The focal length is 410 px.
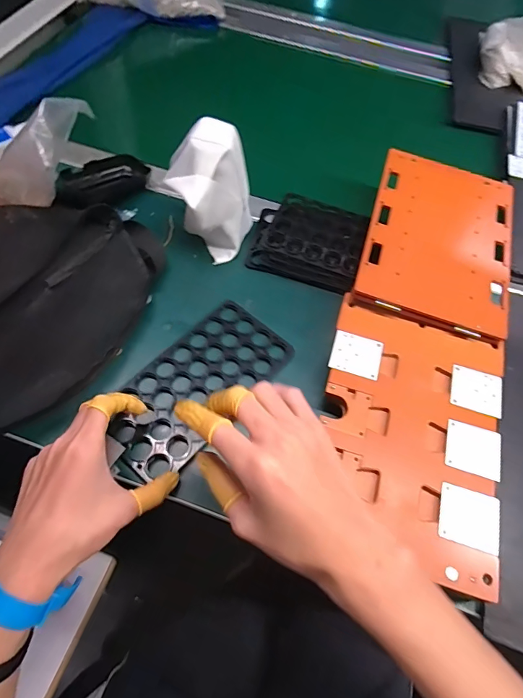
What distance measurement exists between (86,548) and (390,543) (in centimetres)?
21.3

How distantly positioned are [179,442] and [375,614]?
0.724ft

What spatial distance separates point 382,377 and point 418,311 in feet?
0.269

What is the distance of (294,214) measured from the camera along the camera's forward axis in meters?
0.515

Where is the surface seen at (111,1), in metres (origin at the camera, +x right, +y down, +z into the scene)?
(-0.278, -0.644, 0.767)

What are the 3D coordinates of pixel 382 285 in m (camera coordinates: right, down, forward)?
(0.125, -0.066, 0.427)

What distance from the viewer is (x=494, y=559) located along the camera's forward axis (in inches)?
12.90

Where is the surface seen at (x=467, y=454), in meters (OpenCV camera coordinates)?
(0.182, 0.094, 0.366)

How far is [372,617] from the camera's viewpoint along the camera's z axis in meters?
0.240

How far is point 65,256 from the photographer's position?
17.05 inches

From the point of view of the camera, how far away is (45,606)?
288 millimetres

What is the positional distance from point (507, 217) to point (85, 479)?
20.66 inches

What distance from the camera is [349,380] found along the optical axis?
398mm

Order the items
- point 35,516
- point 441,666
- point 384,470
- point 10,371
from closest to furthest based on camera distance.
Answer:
point 441,666
point 35,516
point 384,470
point 10,371

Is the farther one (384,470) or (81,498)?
(384,470)

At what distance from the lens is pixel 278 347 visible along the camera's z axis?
44.4 cm

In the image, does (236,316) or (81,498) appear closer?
(81,498)

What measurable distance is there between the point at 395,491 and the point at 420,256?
0.823ft

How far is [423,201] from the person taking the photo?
485mm

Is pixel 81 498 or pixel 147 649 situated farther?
pixel 147 649

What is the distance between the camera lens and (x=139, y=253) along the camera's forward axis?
460 millimetres

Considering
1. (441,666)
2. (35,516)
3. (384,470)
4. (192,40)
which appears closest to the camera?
(441,666)

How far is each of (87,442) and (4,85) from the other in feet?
2.053
